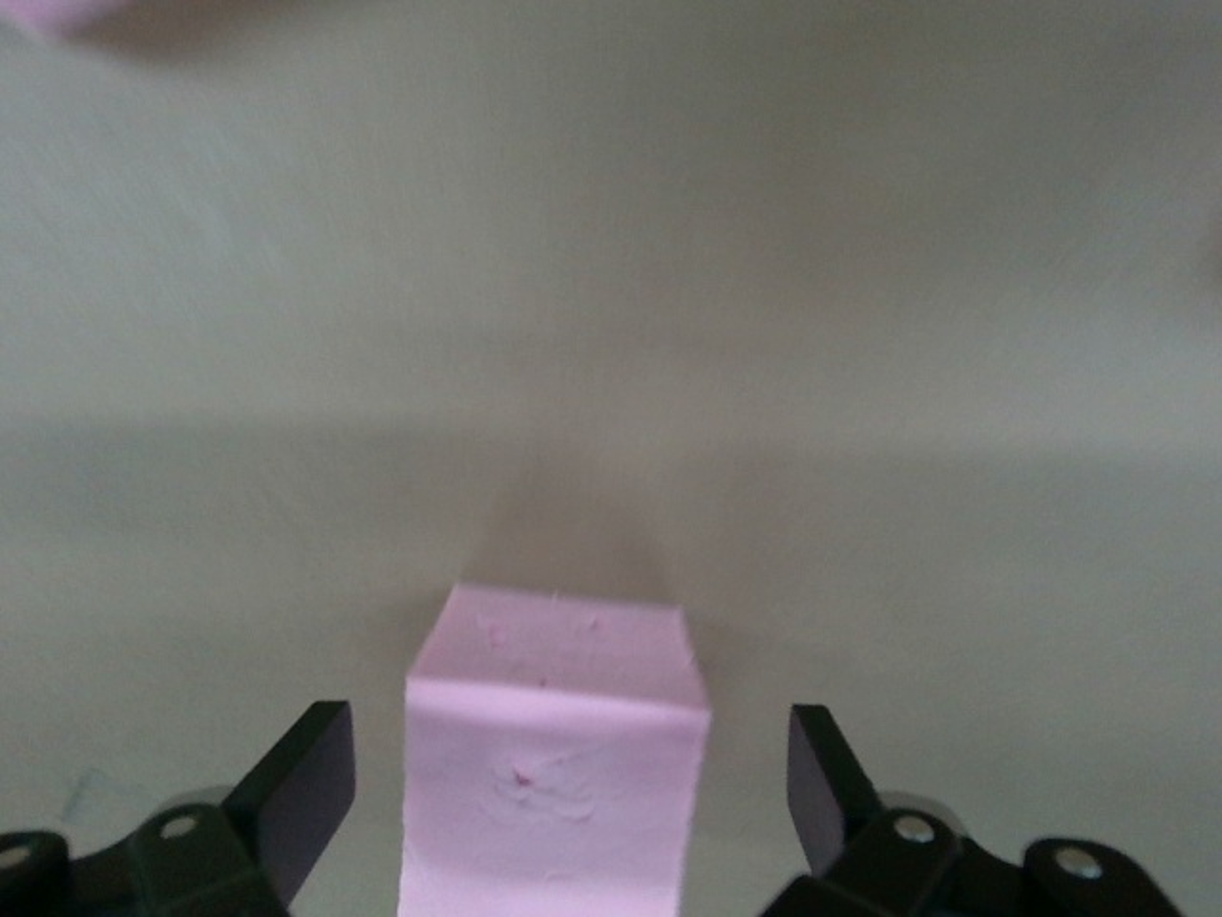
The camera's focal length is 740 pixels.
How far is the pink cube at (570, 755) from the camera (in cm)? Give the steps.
Actual size: about 5.9 cm
Edges: (403, 750), (701, 760)
Size in the image = sqrt((701 - 403)^2 + (760 - 750)^2) = 298 px
Depth = focal length * actual size / size in the image = 740 * 5.9 / 298 = 14.7 cm
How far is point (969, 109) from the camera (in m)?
0.187
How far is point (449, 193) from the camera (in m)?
0.188
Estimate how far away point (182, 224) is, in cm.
18.7
